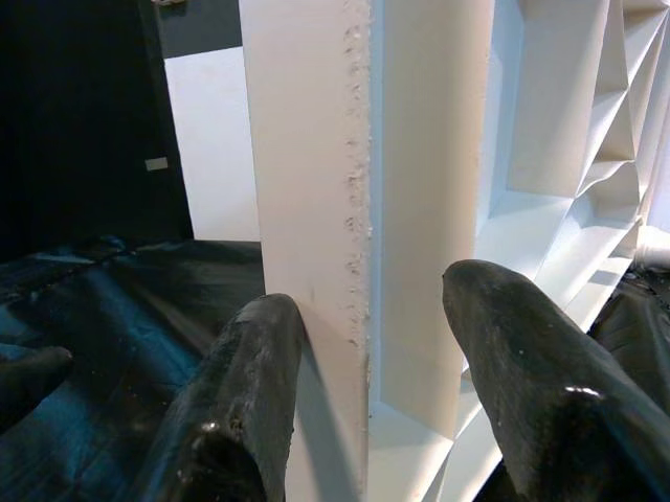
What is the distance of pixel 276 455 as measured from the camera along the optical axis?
71 mm

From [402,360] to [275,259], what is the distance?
56 mm

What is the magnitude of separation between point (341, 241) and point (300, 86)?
0.110 ft

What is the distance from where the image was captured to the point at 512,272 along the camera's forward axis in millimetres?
85

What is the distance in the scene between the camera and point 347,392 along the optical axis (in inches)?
4.05

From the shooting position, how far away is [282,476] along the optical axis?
7.3cm

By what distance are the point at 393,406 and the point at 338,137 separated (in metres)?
0.098

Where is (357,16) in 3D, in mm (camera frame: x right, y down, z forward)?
(4, -42, 79)

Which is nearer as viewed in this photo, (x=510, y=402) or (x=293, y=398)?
(x=510, y=402)

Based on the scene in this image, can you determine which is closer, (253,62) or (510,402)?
(510,402)

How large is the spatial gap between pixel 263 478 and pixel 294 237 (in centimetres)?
5.1

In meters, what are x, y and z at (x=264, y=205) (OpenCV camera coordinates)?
(-0.017, -0.009, 0.102)

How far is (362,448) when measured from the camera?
4.19 inches

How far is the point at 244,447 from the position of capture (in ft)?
0.199

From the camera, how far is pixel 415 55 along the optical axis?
102mm

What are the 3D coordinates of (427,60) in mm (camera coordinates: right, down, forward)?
(22, -44, 101)

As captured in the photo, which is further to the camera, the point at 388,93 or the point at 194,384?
the point at 388,93

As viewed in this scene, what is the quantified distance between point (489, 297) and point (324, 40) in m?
0.058

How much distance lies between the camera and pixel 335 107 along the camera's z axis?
0.280 ft

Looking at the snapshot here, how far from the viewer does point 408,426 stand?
14.0 centimetres
